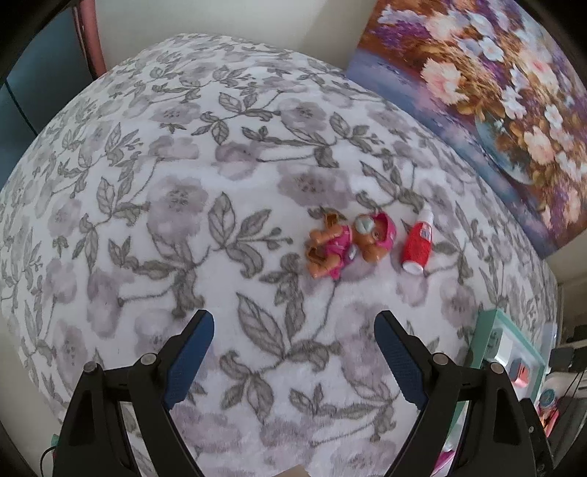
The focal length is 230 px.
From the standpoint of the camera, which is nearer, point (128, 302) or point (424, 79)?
point (128, 302)

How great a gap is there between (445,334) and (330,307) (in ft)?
0.457

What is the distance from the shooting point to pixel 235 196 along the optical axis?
19.7 centimetres

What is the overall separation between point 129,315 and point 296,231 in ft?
0.546

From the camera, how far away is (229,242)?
18.5 cm

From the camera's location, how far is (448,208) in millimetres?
240

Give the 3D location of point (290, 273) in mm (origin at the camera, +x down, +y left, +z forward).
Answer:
(18, 2, 185)

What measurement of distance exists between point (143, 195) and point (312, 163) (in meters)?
0.178

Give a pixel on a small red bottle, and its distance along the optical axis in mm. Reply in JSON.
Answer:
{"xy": [416, 246], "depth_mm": 194}

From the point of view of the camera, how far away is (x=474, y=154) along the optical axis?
0.883ft

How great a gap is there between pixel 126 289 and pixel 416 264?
263mm

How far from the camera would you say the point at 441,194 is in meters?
0.245

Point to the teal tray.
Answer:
(484, 341)

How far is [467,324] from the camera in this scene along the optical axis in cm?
19.6

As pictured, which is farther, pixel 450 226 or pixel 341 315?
pixel 450 226

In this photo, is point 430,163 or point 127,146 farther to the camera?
point 430,163

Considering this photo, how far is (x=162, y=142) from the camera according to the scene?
205 millimetres

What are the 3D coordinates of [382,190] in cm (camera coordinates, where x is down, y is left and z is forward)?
(-6.7, -9.8, 22.4)

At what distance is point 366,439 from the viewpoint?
14.7cm
